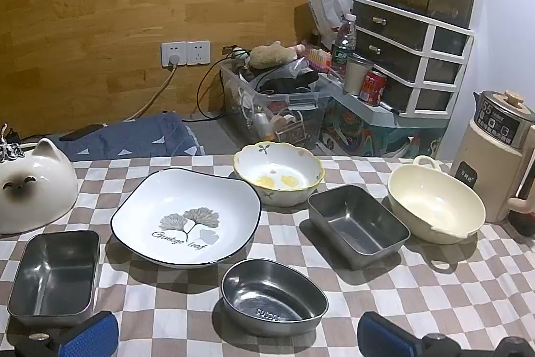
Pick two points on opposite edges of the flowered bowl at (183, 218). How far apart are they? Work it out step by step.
True span ≈ 18.8 cm
Opposite edges: (120, 206), (253, 233)
Apparent span = √((253 − 120)² + (233 − 206)²) = 136 px
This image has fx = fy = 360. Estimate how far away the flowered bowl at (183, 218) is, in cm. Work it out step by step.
Depth = focal length × true span / apparent span = 360 × 18.8 / 136 = 49.8 cm
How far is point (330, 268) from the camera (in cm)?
46.3
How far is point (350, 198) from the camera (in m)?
0.54
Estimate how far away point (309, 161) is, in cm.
60.0
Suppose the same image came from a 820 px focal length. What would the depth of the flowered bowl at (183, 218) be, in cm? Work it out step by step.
Depth = focal length × true span / apparent span = 820 × 18.8 / 136 = 113.4 cm
